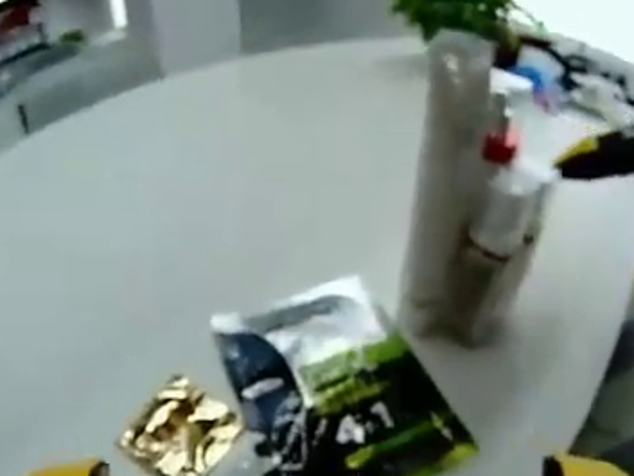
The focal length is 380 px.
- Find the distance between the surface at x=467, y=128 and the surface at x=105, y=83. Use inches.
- I'd say 48.6in.
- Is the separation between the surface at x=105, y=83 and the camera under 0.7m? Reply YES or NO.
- NO
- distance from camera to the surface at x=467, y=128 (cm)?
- It's roughly 16.6cm from the lens.
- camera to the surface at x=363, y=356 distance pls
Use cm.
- The depth is 23.2cm.
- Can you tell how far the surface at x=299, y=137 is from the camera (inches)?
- 20.8in or so.
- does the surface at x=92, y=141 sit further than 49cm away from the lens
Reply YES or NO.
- YES
